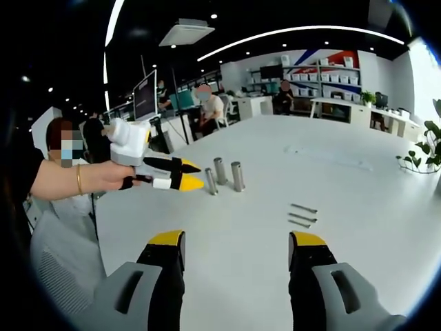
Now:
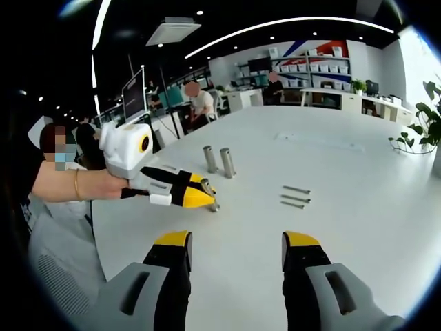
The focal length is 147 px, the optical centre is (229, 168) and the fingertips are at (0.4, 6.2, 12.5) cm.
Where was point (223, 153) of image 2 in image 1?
[234, 167]
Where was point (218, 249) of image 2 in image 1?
[222, 260]
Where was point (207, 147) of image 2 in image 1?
[218, 159]
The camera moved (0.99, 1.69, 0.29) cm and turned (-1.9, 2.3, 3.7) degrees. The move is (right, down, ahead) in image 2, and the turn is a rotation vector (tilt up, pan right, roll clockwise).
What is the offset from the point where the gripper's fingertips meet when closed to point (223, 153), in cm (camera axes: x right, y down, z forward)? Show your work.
In image 1: (234, 167)
Lens distortion: small
With the camera's turn undone = (234, 167) rotated by (1.9, -2.3, -3.7) degrees = (228, 162)
Parallax in y = 162 - 153 = 9 px, too small to triangulate
Depth ≈ 29.3 cm
Right of the camera = (x - centre x) · depth / focal length = (223 - 229) · 29.3 / 147 = -1.2 cm
Down from the camera = (y - centre y) · depth / focal length = (153 - 168) · 29.3 / 147 = -3.0 cm
From the fingertips = (right, down, depth) - fingertips = (-1.2, -3.0, 29.3) - (0.4, 6.2, 12.5) = (-1.6, -9.2, 16.8) cm
If I closed now, would that point be between the fingertips? no
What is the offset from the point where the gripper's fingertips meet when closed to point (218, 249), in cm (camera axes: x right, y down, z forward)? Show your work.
In image 1: (222, 260)
Lens distortion: too large to triangulate
Depth ≈ 18.1 cm
Right of the camera ≈ -1.6 cm
Down from the camera ≈ 11.3 cm
From the fingertips = (right, down, depth) - fingertips = (-1.6, 11.3, 18.1) - (0.4, 6.2, 12.5) = (-2.0, 5.1, 5.6) cm
If I closed now, would that point be between the fingertips? no
